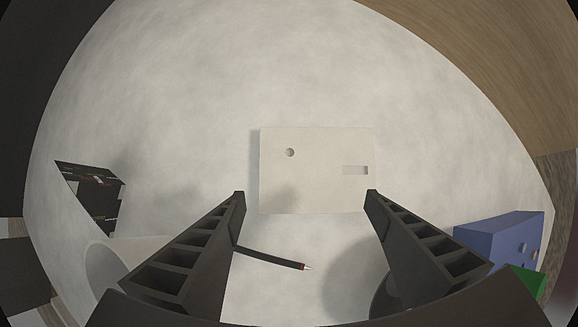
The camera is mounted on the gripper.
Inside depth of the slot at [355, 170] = 0.4 cm
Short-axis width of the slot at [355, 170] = 0.8 cm
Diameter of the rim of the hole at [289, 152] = 0.8 cm
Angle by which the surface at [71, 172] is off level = 90 deg
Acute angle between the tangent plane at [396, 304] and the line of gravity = 39 deg
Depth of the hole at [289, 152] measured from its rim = 0.5 cm
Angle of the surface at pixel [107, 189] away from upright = 0 deg
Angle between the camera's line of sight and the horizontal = 83 deg
